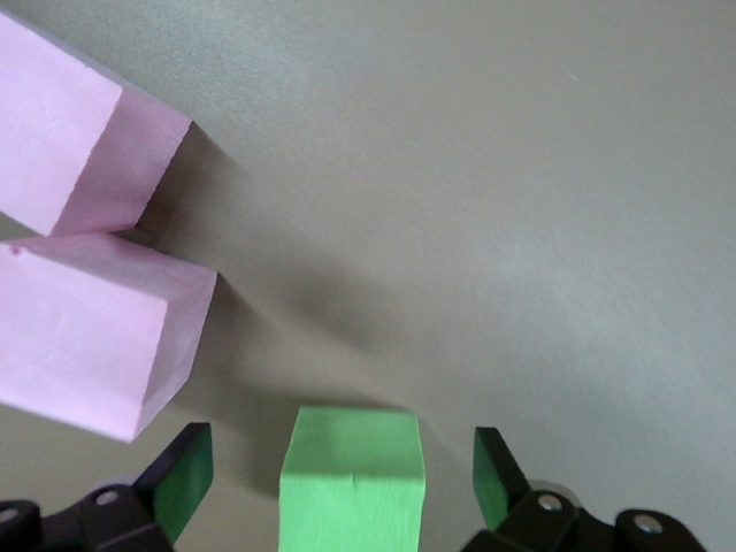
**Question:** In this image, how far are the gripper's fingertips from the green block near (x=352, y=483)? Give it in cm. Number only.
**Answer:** 2.1

